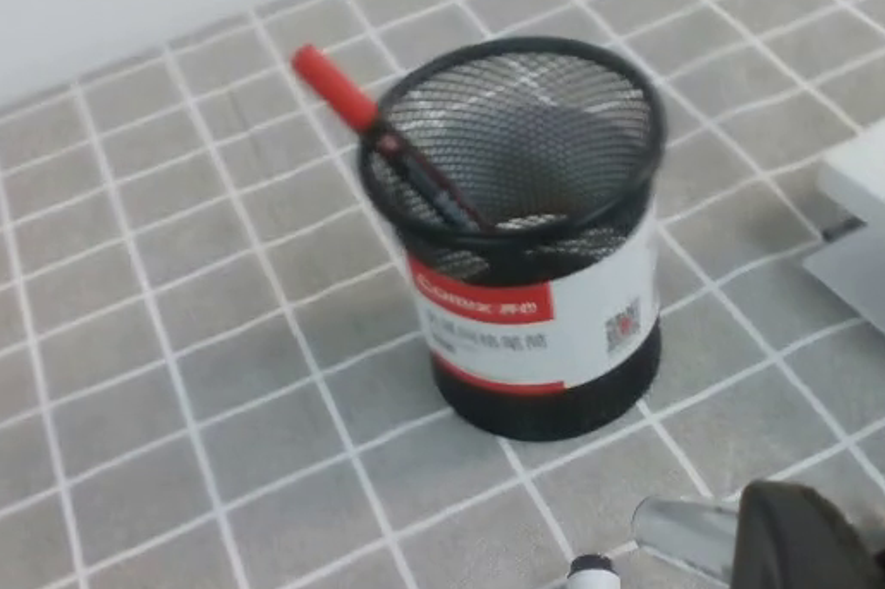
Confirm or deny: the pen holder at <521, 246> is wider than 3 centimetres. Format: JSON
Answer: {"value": true}
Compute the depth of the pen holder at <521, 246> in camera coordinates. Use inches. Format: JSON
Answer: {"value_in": 11.2}
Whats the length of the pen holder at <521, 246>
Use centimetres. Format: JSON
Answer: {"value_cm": 13.0}
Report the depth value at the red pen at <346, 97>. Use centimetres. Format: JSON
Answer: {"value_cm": 29.2}
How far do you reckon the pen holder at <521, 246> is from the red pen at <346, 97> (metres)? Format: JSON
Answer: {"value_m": 0.065}
